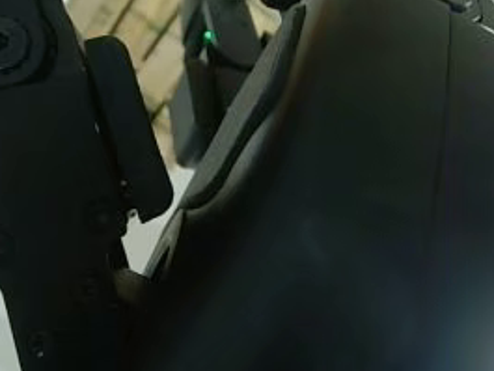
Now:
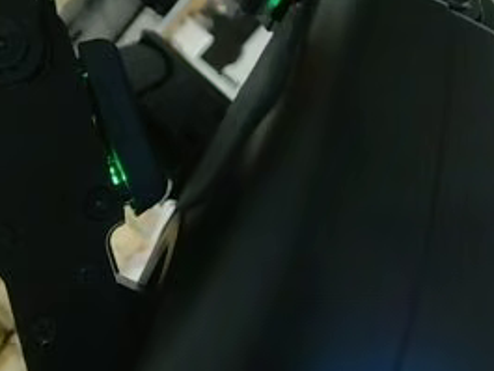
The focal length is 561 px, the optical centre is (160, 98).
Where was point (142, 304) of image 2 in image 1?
on the gripper
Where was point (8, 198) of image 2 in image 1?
on the gripper
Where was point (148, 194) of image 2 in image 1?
on the gripper
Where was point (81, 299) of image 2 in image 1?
on the gripper
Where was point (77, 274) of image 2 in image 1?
on the gripper
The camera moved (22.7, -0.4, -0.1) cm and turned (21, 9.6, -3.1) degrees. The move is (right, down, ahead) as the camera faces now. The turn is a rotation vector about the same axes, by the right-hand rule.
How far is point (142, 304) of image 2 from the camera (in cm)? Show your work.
Same point in image 1: it moves with the camera, so can't triangulate
Depth by eye ~ 7.0 cm
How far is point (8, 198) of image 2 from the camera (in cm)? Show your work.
Same point in image 1: it moves with the camera, so can't triangulate
Depth by eye ~ 7.1 cm
